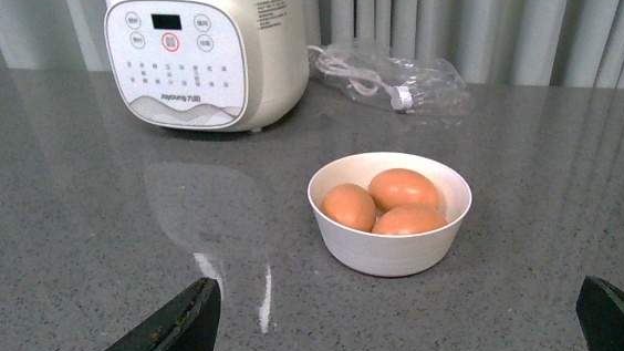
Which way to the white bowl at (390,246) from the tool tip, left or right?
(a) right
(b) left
(a)

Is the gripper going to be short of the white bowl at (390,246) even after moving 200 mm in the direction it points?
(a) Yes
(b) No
(b)

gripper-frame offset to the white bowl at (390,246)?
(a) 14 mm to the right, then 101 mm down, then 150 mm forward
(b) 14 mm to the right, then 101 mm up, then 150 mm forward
(a)

